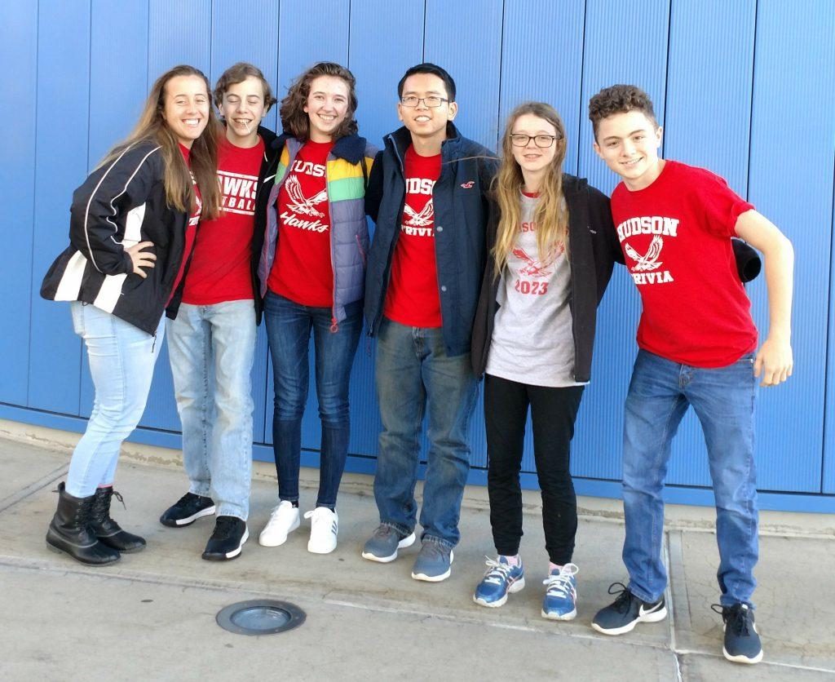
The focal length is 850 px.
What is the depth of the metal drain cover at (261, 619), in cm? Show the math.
Opposite edges: (216, 617), (306, 617)
Actual span ≈ 30.2 cm
Span in pixels = 306 - 216 = 90 px
Depth = focal length * actual span / span in pixels = 850 * 30.2 / 90 = 285.2 cm
